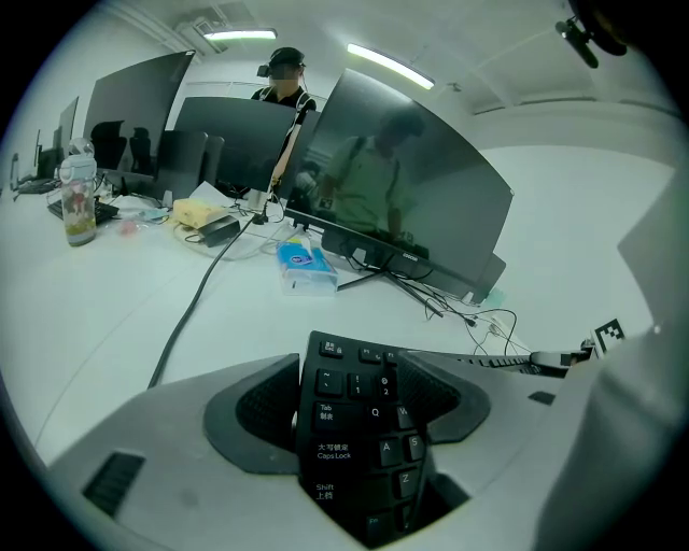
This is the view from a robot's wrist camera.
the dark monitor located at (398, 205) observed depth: 329 mm
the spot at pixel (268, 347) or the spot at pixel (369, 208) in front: The spot at pixel (268, 347)
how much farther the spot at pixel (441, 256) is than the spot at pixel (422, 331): 78 mm
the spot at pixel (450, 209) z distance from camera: 351 mm
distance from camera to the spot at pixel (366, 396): 96 mm
